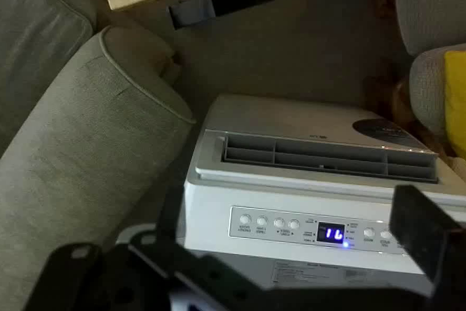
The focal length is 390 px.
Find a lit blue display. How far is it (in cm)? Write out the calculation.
Pixel: (331, 232)
Opposite edges: (317, 232), (344, 234)
Apparent span = √((344 − 317)² + (234 − 232)²) = 27 px
True span ≈ 4.1 cm
Depth = focal length × true span / apparent span = 390 × 4.1 / 27 = 59.2 cm
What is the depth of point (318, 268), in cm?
61.5
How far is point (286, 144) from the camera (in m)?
0.66
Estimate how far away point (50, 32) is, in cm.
91.8
